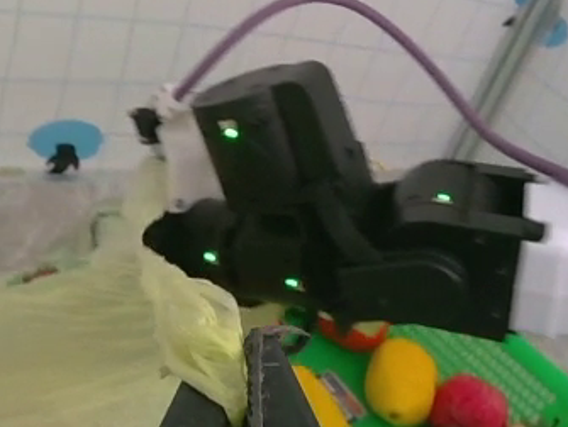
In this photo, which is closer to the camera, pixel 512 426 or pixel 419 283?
pixel 419 283

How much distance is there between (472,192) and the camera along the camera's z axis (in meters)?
0.321

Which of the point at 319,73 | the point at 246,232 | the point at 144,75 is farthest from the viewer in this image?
the point at 144,75

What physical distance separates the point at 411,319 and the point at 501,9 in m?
0.781

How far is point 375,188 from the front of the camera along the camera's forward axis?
0.353 meters

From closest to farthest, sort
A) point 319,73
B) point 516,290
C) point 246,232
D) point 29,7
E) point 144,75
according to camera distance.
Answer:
point 516,290
point 319,73
point 246,232
point 29,7
point 144,75

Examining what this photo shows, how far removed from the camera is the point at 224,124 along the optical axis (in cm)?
31.1

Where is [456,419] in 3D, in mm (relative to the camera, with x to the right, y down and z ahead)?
(148, 176, 609)

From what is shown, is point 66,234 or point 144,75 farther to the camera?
point 144,75

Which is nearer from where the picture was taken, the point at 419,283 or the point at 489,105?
the point at 419,283

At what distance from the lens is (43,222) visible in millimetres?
704

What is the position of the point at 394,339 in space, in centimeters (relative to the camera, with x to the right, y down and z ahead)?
(10.2, 11.7, 65.3)

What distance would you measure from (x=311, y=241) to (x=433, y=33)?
0.691 metres

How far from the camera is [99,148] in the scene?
81.3 centimetres

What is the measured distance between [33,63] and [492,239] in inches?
22.71

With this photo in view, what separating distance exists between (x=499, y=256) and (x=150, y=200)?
20.1 cm

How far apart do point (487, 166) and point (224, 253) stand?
143mm

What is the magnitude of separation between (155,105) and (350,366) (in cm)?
37.6

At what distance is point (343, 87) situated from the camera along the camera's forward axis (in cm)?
92.7

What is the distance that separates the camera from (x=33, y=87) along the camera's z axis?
2.363 ft

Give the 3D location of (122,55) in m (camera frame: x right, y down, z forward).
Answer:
(-0.187, -0.183, 0.745)

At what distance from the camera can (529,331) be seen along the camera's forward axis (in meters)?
0.305

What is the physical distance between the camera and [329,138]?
0.311 meters
